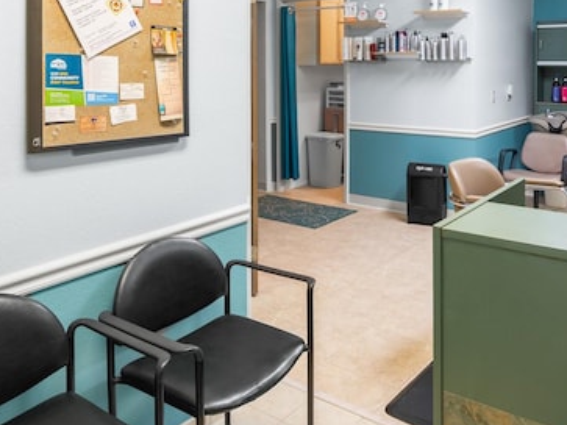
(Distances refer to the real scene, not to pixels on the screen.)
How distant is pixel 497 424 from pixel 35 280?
1.33 m

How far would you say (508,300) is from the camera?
1.25 m

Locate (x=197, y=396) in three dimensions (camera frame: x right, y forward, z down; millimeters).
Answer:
(-220, 1676, 482)

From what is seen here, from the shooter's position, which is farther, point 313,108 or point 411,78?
point 313,108

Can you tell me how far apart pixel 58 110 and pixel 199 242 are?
0.66m

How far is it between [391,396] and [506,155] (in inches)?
149

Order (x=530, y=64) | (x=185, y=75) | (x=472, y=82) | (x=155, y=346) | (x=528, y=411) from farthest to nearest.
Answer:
(x=530, y=64) → (x=472, y=82) → (x=185, y=75) → (x=155, y=346) → (x=528, y=411)

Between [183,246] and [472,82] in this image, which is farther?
[472,82]

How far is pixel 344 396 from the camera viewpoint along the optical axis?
2.70 meters

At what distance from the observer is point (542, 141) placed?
5.40 metres

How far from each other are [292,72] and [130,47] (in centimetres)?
492

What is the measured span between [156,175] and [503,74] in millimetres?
4530

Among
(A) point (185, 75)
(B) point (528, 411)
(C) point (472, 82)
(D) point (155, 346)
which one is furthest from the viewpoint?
(C) point (472, 82)

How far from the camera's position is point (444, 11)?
502 cm

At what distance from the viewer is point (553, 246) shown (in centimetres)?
117

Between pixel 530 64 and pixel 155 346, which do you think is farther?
pixel 530 64

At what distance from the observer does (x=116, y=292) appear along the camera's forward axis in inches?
77.6

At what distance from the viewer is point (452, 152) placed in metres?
5.44

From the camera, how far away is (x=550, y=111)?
20.0ft

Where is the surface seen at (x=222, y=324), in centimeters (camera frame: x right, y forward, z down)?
(-21, 223, 39)

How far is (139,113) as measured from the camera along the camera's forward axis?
80.7 inches

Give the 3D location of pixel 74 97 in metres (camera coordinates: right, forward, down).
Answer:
(-0.61, 1.87, -0.34)

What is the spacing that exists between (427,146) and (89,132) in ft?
13.7
